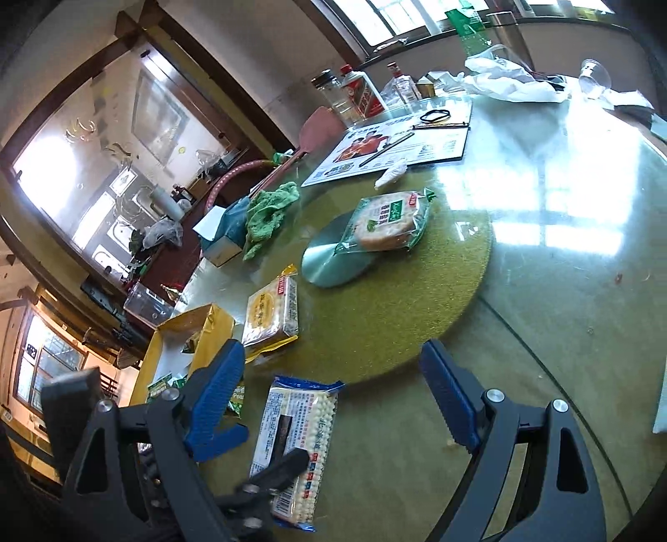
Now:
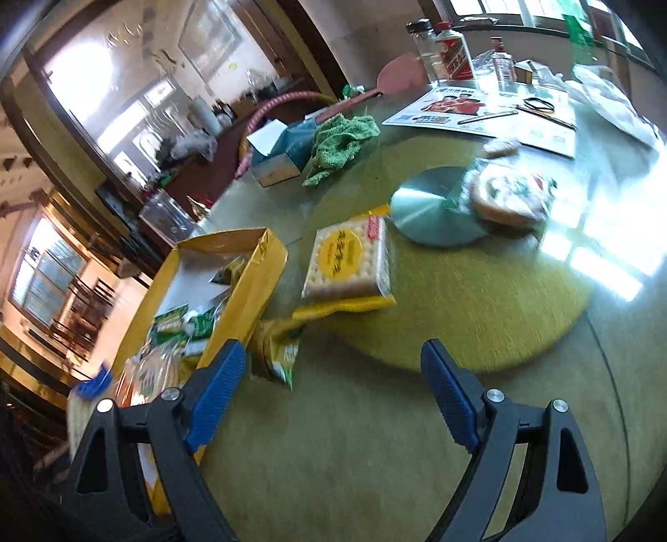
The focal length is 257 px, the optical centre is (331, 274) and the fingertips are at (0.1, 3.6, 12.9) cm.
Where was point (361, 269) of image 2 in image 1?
[274, 320]
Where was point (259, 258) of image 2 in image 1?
[210, 327]
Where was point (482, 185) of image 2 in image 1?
[363, 223]
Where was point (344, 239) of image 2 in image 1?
[264, 299]
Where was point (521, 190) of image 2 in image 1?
[395, 214]
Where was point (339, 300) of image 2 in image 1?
[264, 347]
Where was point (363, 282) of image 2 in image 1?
[275, 330]
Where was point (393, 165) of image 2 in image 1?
[310, 222]
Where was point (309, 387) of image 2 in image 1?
[256, 413]
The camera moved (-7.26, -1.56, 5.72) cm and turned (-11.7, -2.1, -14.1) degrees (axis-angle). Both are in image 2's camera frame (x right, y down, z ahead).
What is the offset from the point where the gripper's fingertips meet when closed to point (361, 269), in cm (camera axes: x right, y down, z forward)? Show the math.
Same point in image 1: (274, 320)
Lens distortion: small
Without the rotation = (274, 320) rotated by (11.7, 2.1, 14.1) degrees = (281, 254)
Parallax in x = 281 − 361 = -80 px
Pixels from centre = 281 − 331 = -50 px
Depth = (focal length × move right − pixels from centre × move ahead) / parallax = (257 × (-7.26) − (-50) × 5.72) / (-80) = (-1865.82 − (-286)) / (-80) = -1579.82 / (-80) = 19.7 cm
Right of the camera = (x − centre x) × depth / focal length = (361 − 331) × 19.7 / 257 = 2.3 cm
Down from the camera = (y − centre y) × depth / focal length = (269 − 274) × 19.7 / 257 = -0.4 cm
From the fingertips = (right, down, depth) − fingertips = (2.3, -0.4, 19.7) − (0.1, 3.6, 12.9) = (2.2, -4.0, 6.8) cm
Between the fingers? no
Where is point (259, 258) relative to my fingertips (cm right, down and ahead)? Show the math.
Same point in image 1: (210, 327)
Lens distortion: too large to triangulate
Depth by eye ≈ 23.2 cm
Right of the camera = (x − centre x) × depth / focal length = (259 − 331) × 23.2 / 257 = -6.5 cm
Down from the camera = (y − centre y) × depth / focal length = (258 − 274) × 23.2 / 257 = -1.4 cm
From the fingertips = (right, down, depth) − fingertips = (-6.5, -1.4, 23.2) − (0.1, 3.6, 12.9) = (-6.6, -5.0, 10.3) cm
Between the fingers? no
